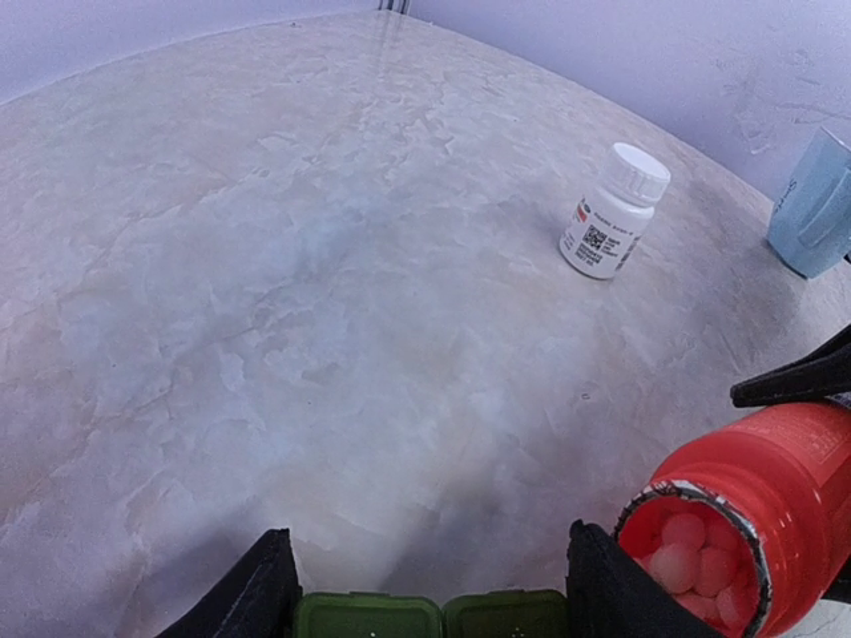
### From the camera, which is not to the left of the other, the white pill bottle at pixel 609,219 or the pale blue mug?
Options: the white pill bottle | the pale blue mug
the pale blue mug

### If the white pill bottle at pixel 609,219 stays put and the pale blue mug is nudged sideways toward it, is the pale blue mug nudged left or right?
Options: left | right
left

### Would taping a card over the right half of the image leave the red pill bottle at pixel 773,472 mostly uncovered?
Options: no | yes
no

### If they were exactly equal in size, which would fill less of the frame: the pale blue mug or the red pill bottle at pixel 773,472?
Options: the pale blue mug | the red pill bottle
the pale blue mug

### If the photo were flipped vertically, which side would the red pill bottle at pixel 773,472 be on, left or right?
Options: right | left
right

